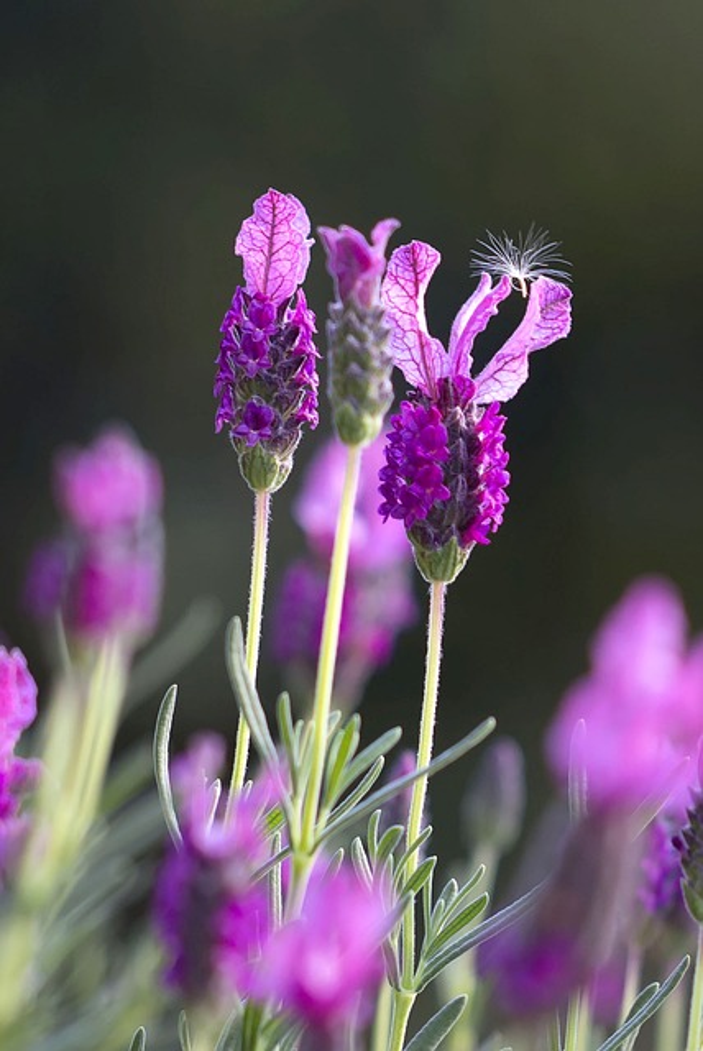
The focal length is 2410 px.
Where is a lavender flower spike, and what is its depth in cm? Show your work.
Location: (455, 409)
Opposite edges: (436, 580), (482, 275)
Span in pixels = sqrt((482 - 436)^2 + (580 - 275)^2) = 308 px
Real span ≈ 4.9 cm
Depth = focal length * real span / span in pixels = 2410 * 4.9 / 308 = 38.3 cm
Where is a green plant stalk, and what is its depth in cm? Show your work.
Location: (416, 808)
Opposite edges: (396, 1048), (439, 585)
Span in pixels = sqrt((439 - 396)^2 + (1048 - 585)^2) = 465 px
Real span ≈ 7.1 cm
Depth = focal length * real span / span in pixels = 2410 * 7.1 / 465 = 36.8 cm
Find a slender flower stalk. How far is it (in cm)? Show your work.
Location: (330, 652)
Opposite edges: (301, 892), (353, 445)
Span in pixels = sqrt((353 - 301)^2 + (892 - 445)^2) = 450 px
Real span ≈ 6.2 cm
Depth = focal length * real span / span in pixels = 2410 * 6.2 / 450 = 33.2 cm
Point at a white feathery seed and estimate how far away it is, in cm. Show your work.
Location: (519, 258)
Opposite edges: (472, 255), (565, 260)
Span in pixels = sqrt((565 - 472)^2 + (260 - 255)^2) = 93 px
Real span ≈ 1.7 cm
Depth = focal length * real span / span in pixels = 2410 * 1.7 / 93 = 44.1 cm
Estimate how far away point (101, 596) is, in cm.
30.6
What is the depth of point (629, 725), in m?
0.274
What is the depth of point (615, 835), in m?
0.282
